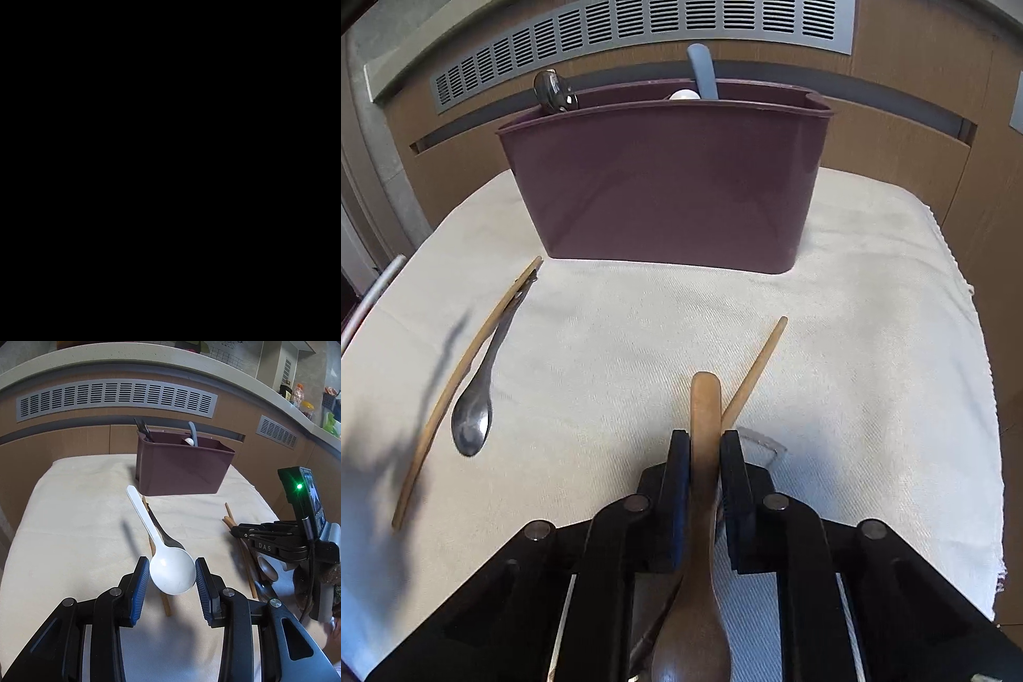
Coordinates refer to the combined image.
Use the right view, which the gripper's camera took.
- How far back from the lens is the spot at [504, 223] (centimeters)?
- 26.5 centimeters.
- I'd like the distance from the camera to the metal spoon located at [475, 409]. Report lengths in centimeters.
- 14.4 centimeters.
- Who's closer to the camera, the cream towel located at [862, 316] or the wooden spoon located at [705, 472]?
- The wooden spoon.
